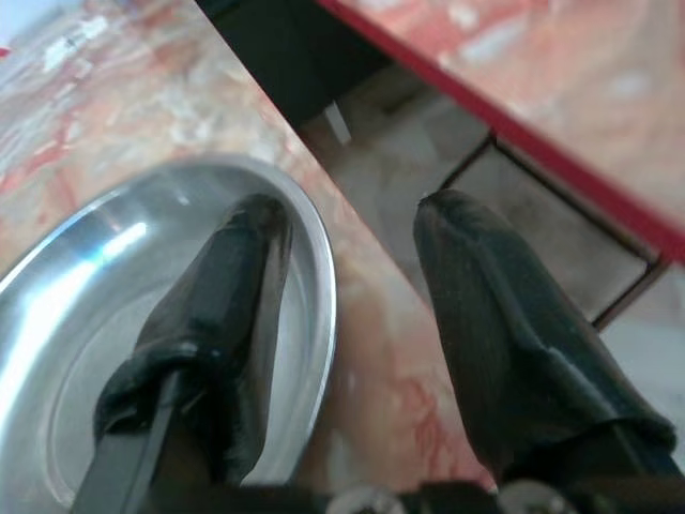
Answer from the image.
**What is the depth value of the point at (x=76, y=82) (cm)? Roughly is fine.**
I'd say 45 centimeters.

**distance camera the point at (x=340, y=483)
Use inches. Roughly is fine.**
About 5 inches.

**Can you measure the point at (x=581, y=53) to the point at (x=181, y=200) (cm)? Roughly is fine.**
About 18 centimeters apart.

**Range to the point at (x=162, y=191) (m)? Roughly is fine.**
Somewhere near 0.21 meters.

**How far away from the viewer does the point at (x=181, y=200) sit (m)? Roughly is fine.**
0.21 meters from the camera.

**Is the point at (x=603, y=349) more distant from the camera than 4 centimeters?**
yes

